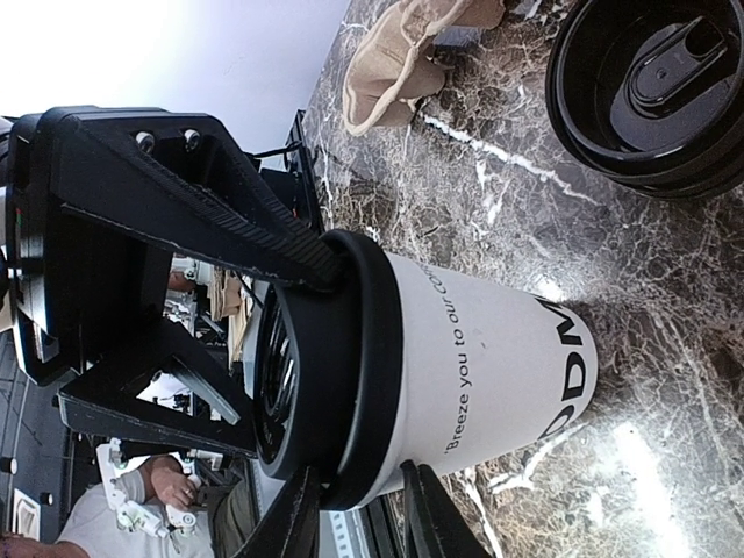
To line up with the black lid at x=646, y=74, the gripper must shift right.
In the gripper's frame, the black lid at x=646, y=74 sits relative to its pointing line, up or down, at 0.108 meters up.
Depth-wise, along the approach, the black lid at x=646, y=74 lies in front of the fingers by 0.063 meters.
